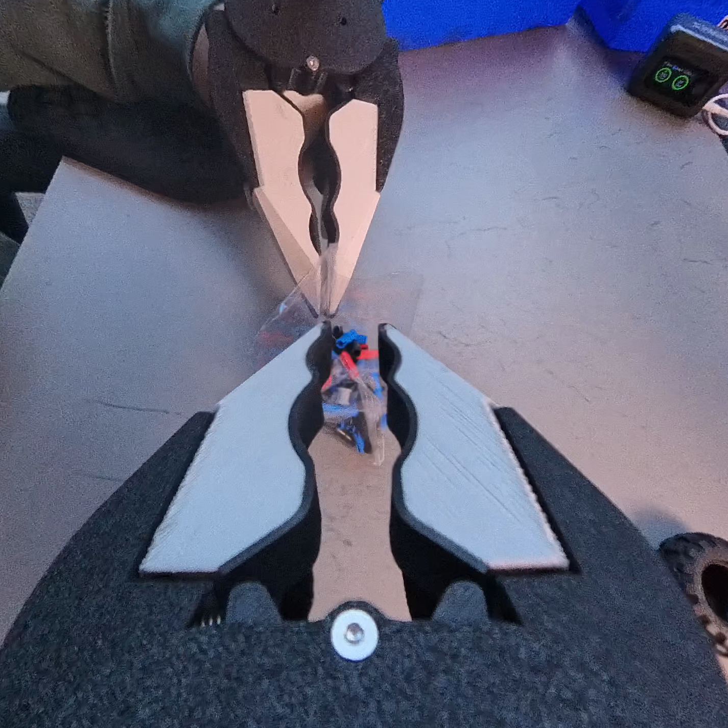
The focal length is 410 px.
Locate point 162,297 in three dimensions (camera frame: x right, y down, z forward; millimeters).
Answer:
(-123, -40, 249)

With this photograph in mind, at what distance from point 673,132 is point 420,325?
0.374 m

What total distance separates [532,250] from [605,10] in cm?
36.0

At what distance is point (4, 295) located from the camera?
0.233 meters

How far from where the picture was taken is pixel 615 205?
0.357 m

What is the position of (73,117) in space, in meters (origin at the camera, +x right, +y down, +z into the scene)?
(-0.193, -0.164, 0.274)

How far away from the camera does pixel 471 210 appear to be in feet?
1.069

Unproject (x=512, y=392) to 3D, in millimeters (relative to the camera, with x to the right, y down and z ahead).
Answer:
(94, 18, 261)

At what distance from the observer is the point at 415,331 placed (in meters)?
0.269

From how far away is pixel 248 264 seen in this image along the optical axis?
270mm

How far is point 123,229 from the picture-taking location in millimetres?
265

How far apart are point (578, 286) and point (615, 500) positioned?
15.4cm

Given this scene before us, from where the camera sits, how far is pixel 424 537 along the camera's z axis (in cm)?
6.8

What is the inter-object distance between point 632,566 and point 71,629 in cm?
8.2

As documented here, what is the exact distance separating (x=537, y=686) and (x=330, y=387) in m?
0.159

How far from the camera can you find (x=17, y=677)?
5.0cm

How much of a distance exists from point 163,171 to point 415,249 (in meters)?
0.177

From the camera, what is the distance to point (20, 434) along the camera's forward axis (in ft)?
0.667
